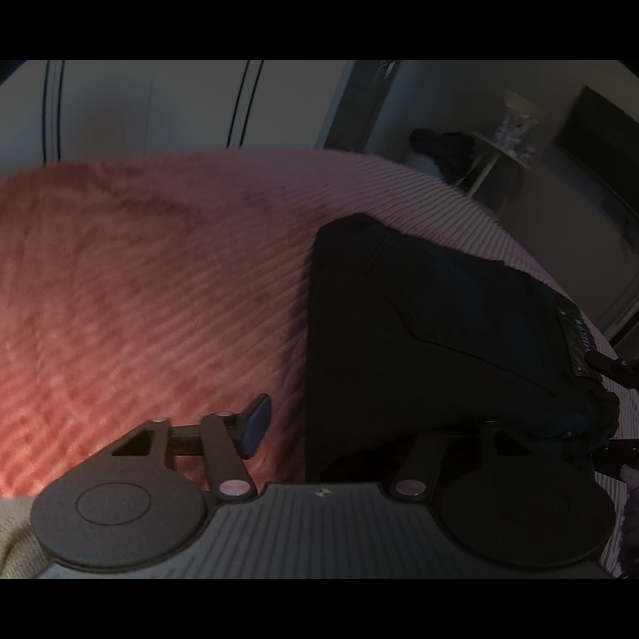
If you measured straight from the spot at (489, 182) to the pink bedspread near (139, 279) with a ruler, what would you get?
2115mm
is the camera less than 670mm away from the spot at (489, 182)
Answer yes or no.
No
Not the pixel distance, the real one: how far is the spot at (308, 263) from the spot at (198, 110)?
1157mm
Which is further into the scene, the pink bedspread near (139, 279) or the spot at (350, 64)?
The spot at (350, 64)
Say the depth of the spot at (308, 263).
287mm
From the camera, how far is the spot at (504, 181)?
1565mm
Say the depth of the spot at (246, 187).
363mm
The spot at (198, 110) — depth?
937mm
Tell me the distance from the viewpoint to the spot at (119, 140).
834mm
